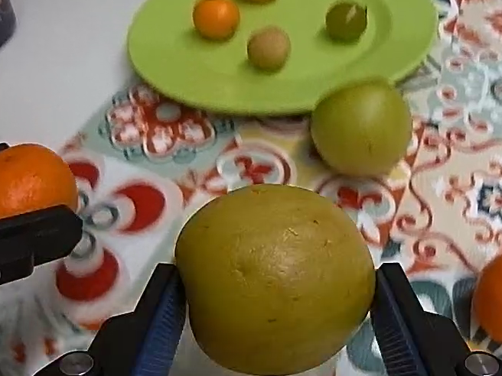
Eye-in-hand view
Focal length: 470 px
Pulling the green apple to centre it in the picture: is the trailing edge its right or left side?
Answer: right
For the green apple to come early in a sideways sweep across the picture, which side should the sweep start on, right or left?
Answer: right
